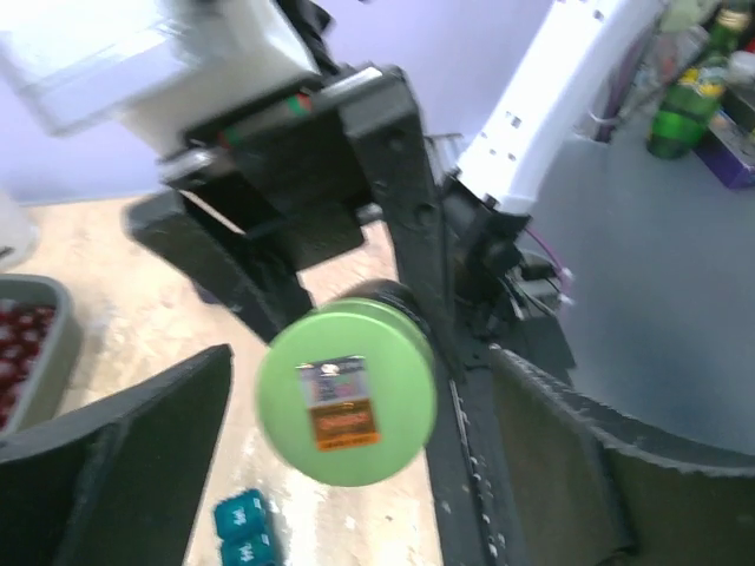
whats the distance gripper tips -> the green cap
approximately 23 millimeters
